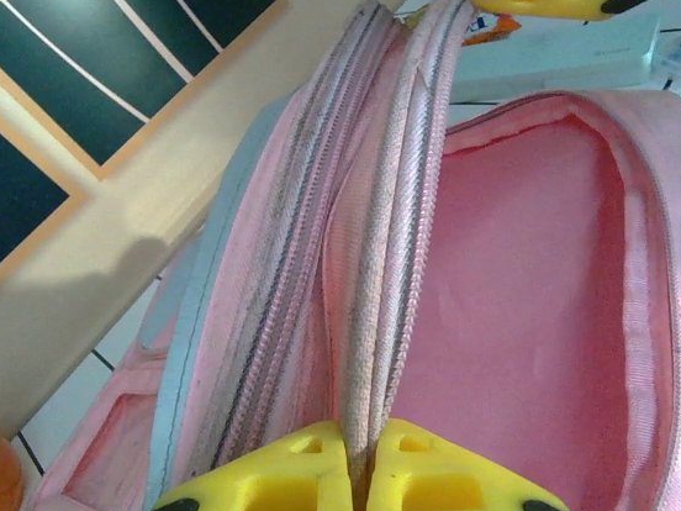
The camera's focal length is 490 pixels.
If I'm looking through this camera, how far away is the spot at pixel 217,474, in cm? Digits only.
7.0
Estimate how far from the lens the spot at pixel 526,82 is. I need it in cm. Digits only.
44.8
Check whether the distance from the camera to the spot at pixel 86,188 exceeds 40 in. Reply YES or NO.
NO
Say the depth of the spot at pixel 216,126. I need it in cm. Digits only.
59.8
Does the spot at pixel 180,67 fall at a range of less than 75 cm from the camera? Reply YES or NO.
YES
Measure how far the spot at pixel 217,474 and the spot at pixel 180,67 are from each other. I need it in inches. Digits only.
22.4
